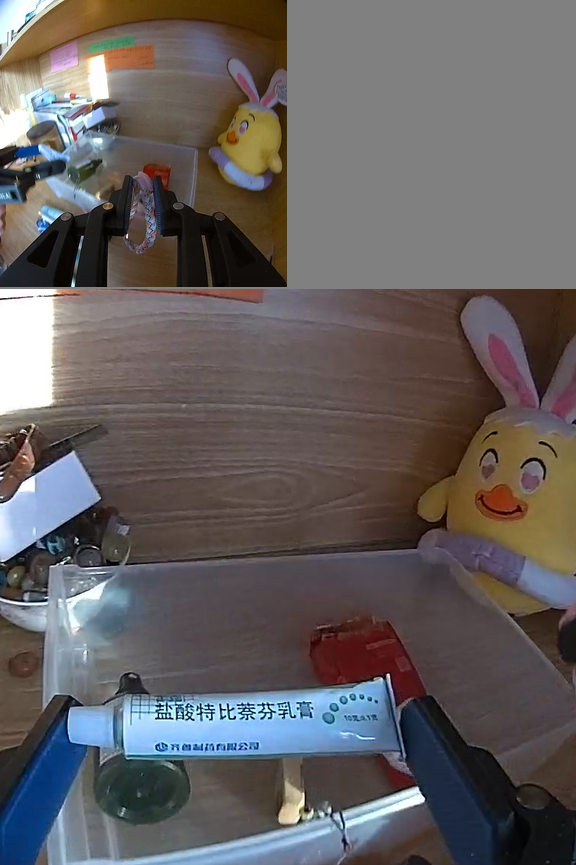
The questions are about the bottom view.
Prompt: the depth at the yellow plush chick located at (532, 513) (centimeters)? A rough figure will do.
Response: 31 cm

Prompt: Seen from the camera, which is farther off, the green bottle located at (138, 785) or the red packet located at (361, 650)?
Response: the red packet

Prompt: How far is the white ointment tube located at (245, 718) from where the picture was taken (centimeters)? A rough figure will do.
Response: 10 cm

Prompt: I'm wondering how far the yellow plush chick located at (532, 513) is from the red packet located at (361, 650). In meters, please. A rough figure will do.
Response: 0.18 m

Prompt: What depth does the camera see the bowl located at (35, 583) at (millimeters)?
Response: 252 mm

